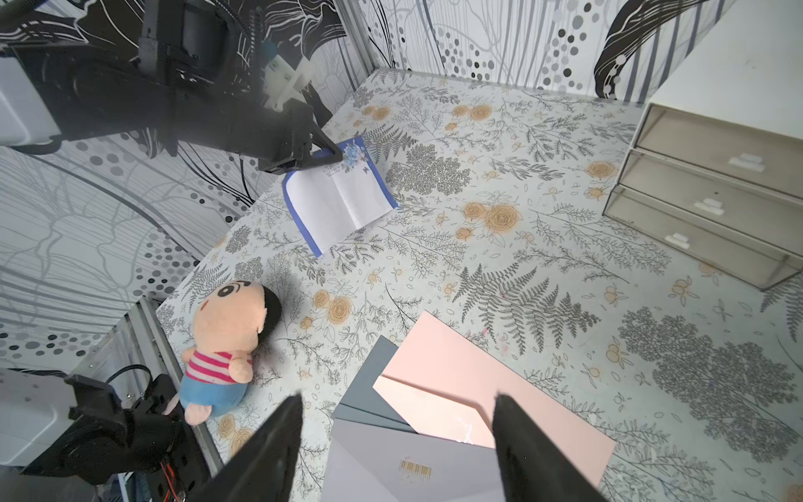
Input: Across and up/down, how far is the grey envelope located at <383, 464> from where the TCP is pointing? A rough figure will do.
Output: Move 2 centimetres left and 24 centimetres down.
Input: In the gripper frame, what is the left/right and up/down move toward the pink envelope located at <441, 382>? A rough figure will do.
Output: Shift 5 centimetres right and 18 centimetres down.
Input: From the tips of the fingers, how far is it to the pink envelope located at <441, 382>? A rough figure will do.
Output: Looks like 25 centimetres.
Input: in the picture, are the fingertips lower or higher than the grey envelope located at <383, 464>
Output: In the picture, the fingertips appear higher than the grey envelope located at <383, 464>.
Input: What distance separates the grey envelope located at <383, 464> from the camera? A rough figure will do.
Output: Its depth is about 30 centimetres.
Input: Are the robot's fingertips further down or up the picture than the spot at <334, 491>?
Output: In the picture, the robot's fingertips appear further up.
